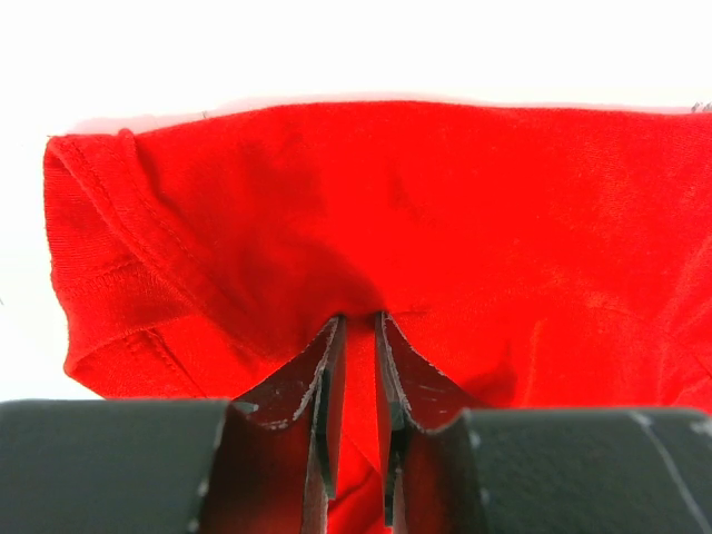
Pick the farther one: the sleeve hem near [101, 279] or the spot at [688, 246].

the spot at [688, 246]

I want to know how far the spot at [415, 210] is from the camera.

13.2 cm

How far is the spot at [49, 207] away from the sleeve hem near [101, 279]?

2.3 cm

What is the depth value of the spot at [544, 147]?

13.0 cm

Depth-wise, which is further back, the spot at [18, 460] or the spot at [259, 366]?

the spot at [259, 366]

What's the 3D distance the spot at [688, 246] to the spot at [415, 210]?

10.3 cm

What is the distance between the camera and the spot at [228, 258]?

12.8 cm

